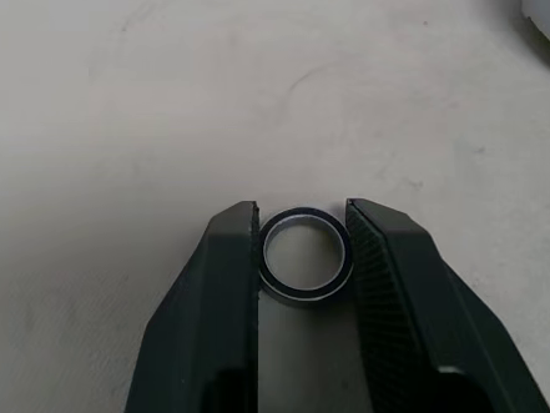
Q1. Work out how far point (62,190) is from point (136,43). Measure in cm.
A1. It comes to 5.0 centimetres.

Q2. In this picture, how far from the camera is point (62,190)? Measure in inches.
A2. Maybe 4.1 inches.

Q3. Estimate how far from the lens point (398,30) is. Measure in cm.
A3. Somewhere near 14.0 centimetres.

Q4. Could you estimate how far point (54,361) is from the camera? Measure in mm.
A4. Close to 85 millimetres.

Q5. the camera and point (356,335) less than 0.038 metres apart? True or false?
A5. false

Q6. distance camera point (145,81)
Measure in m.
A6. 0.123 metres.

